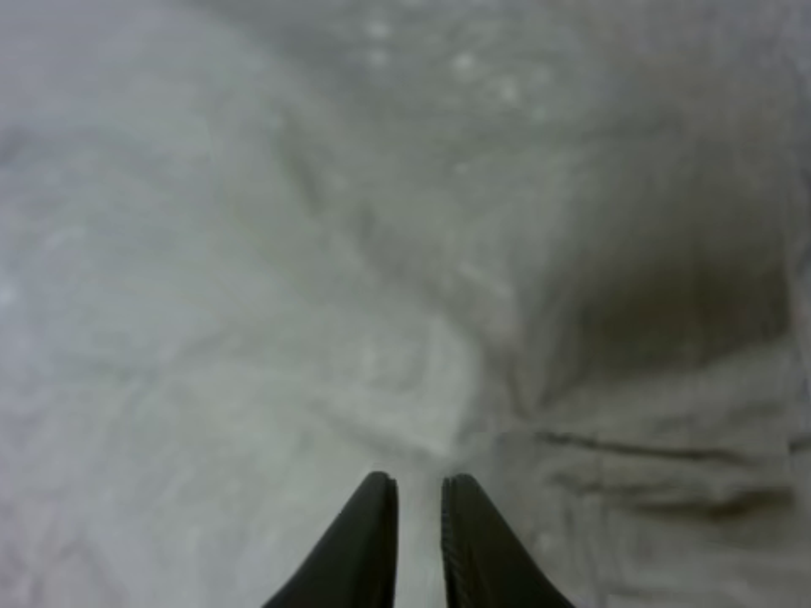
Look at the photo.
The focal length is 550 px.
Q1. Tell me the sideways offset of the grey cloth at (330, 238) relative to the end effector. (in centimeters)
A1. 2.7 cm left

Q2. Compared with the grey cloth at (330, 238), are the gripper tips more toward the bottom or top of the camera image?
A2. bottom

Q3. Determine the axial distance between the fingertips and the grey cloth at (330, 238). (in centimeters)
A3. roughly 8.8 cm

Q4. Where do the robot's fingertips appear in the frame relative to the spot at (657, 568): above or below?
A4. above

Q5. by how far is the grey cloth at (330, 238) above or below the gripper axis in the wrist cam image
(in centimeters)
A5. 1.9 cm up

